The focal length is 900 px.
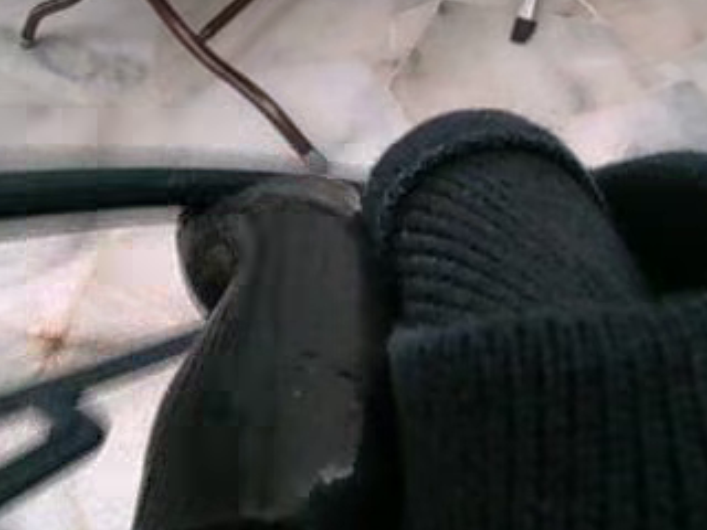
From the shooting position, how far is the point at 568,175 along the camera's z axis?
78 millimetres

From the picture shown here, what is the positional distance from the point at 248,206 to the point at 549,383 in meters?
0.030

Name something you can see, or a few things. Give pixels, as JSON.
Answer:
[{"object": "garment", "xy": [597, 385]}]

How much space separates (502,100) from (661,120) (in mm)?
182

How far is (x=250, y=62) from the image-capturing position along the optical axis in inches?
47.42

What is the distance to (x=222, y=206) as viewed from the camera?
9.0 cm

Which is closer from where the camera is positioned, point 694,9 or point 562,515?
point 562,515

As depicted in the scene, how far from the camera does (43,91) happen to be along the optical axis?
1250 mm

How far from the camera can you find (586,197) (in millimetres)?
77

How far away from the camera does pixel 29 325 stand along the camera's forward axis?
3.313 feet

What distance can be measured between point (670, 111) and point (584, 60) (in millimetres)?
129

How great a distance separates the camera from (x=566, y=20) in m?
1.146

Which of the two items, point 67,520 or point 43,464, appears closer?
point 43,464

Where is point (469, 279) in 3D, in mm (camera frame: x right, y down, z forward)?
(9, 1, 69)

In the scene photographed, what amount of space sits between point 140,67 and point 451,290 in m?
1.246

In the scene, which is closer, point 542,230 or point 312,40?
point 542,230

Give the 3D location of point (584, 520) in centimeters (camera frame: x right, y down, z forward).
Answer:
(1.9, 2.1, 7.6)

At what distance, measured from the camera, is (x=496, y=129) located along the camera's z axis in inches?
3.02
